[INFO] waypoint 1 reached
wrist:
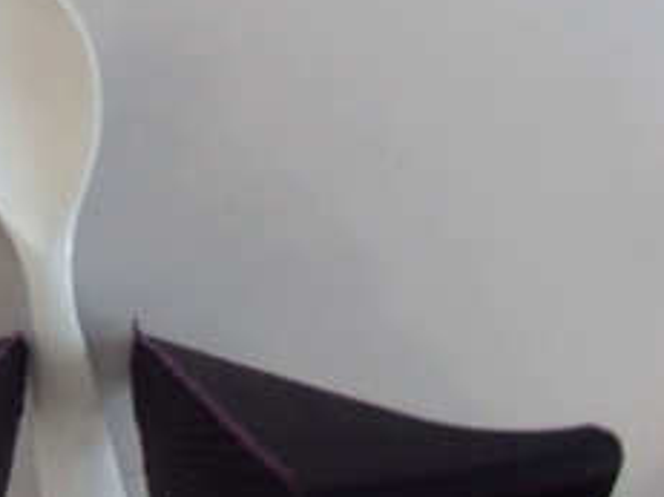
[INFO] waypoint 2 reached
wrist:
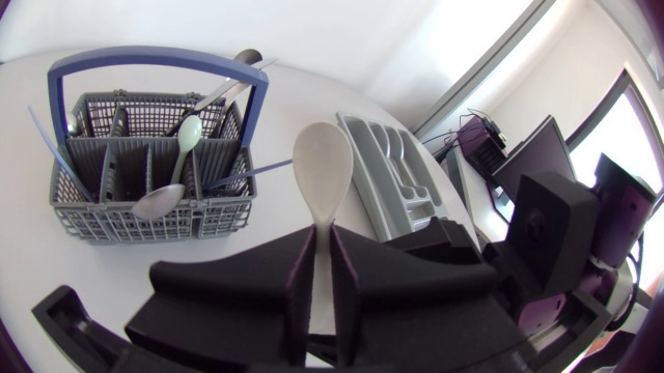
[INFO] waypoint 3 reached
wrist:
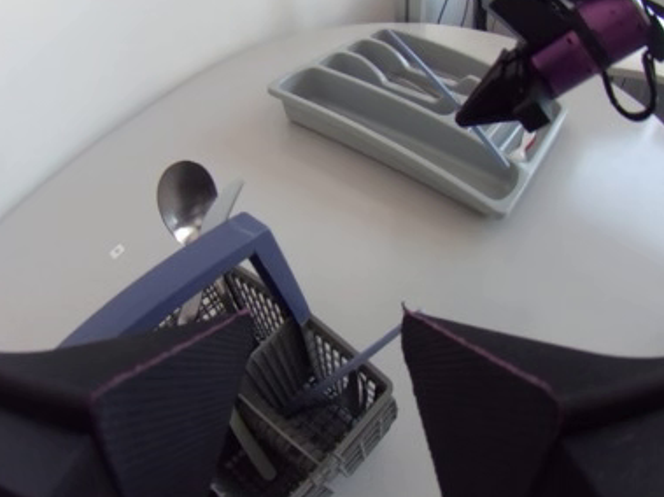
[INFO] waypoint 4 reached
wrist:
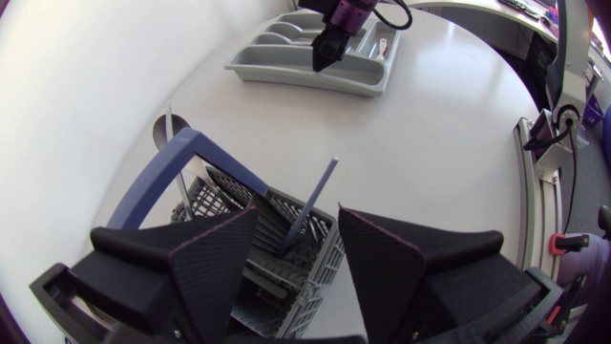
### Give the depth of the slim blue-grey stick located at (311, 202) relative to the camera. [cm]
15.4 centimeters

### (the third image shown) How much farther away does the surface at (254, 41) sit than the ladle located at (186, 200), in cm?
53.9 centimeters

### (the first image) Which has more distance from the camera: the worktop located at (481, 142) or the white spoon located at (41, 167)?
the worktop

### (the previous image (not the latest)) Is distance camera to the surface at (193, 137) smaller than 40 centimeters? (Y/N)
N

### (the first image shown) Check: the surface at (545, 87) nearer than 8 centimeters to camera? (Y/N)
N

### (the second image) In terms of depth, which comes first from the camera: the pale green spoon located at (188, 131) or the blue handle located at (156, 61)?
the blue handle

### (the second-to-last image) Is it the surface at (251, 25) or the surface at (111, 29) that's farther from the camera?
the surface at (251, 25)

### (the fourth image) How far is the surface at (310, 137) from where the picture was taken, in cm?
34.8 centimeters

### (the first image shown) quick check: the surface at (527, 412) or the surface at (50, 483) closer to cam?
the surface at (50, 483)

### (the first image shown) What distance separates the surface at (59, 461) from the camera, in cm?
10.8 centimeters

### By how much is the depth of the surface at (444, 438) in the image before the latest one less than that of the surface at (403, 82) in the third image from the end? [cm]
87.0 centimeters

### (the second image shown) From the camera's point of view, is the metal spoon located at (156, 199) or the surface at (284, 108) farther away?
the surface at (284, 108)

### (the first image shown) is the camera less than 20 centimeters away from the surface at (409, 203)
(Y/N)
Y

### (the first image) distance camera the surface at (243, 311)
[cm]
11.6 centimeters

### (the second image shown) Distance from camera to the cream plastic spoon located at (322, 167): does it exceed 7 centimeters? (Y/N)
Y

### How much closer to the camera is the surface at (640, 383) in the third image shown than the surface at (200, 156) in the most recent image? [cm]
7.3 centimeters

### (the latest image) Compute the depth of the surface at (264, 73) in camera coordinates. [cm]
42.6 centimeters

